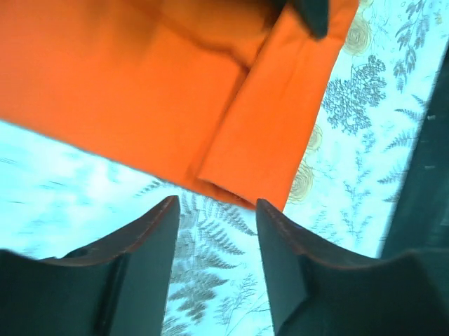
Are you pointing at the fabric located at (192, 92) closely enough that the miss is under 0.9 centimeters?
no
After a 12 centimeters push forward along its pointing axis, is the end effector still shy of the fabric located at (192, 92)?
no
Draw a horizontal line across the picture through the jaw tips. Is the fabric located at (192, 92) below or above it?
above
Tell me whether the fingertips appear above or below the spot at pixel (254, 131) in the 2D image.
below
